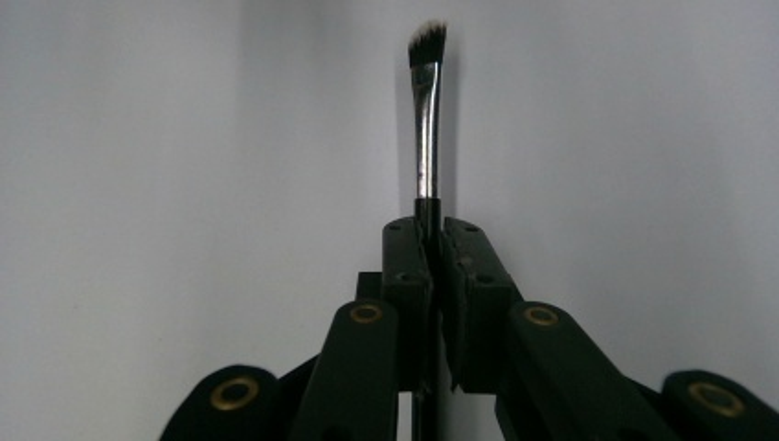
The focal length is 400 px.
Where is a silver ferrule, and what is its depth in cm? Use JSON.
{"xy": [425, 74], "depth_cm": 10.1}
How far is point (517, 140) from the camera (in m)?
0.13
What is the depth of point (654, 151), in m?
0.12
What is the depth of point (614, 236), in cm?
11.8
